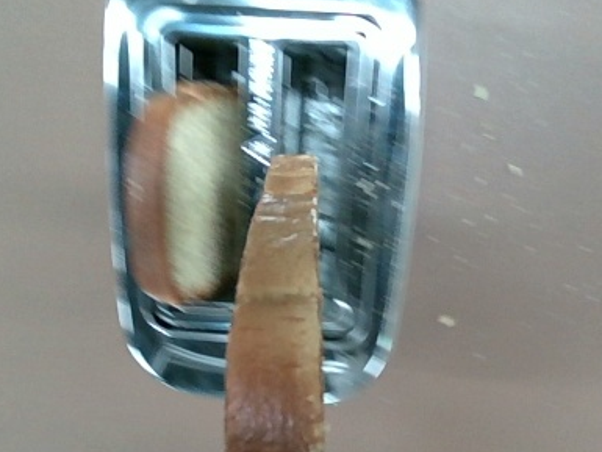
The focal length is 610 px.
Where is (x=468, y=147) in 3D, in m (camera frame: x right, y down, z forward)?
(0.130, -0.060, 0.474)

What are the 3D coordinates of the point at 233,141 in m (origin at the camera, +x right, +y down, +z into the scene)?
(-0.034, -0.042, 0.314)

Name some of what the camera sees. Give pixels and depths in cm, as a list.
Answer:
- slice (279,376): 11.2 cm

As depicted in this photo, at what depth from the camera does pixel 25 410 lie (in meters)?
0.552

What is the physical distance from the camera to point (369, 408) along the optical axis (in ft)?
1.725

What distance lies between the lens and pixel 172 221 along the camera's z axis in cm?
27.6

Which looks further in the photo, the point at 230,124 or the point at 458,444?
the point at 458,444

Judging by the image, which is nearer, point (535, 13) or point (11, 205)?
point (535, 13)

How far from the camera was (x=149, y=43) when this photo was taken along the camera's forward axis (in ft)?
0.983

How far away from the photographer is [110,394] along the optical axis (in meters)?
0.542

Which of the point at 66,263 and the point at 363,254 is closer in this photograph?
the point at 363,254

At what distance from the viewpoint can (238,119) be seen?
1.013 ft

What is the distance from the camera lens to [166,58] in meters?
0.302

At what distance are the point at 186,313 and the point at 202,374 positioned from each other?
3.7 cm

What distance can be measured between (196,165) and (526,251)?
306 mm

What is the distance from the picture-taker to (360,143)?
0.984ft

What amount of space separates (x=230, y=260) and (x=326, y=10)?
13.3cm

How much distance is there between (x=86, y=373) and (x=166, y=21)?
357mm
